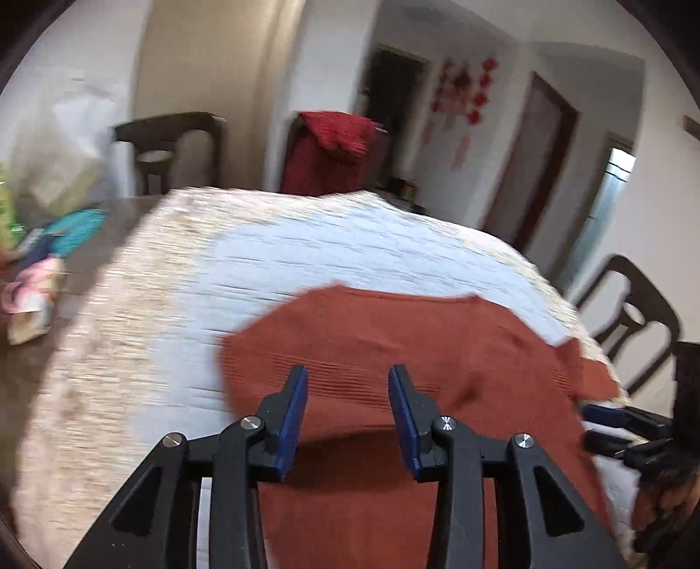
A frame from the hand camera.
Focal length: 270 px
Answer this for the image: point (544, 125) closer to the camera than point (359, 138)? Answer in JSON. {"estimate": false}
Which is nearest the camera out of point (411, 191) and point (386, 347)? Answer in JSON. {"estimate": "point (386, 347)"}
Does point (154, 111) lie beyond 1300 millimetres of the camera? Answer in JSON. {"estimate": false}
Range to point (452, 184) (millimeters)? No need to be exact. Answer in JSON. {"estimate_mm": 2341}
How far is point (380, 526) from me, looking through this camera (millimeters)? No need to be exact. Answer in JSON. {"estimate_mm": 123}
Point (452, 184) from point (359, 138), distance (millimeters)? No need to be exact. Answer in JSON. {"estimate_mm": 1900}
